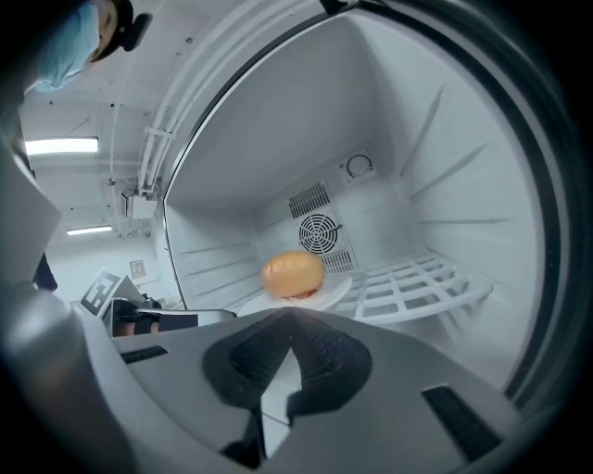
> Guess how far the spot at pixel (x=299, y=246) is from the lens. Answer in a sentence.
The camera depth at the spot at pixel (x=299, y=246) is 12.0 in.
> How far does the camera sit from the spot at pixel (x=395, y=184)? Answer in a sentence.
The camera is separated from the spot at pixel (x=395, y=184) by 7.8 in.
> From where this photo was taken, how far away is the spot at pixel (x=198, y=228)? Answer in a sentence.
The distance between the lens and the spot at pixel (x=198, y=228) is 9.9 in.
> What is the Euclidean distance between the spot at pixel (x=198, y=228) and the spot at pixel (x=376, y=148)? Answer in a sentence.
Going straight from the spot at pixel (x=198, y=228) to the spot at pixel (x=376, y=148) covers 14.5 in.
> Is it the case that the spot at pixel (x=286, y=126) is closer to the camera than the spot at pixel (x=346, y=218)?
Yes.
